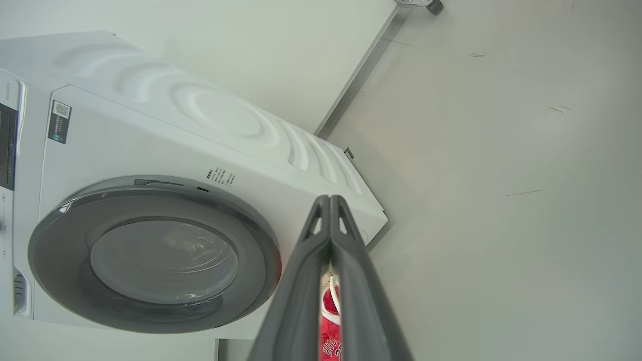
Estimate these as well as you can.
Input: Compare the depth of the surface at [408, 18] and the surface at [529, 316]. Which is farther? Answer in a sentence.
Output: Measured from the camera, the farther of the surface at [408, 18] and the surface at [529, 316] is the surface at [408, 18].
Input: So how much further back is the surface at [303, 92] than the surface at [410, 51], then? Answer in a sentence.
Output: Measured from the camera, the surface at [303, 92] sits behind the surface at [410, 51] by 20.6 cm.
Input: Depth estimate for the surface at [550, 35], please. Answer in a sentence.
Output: From where the picture was taken, the surface at [550, 35] is about 37.9 cm away.
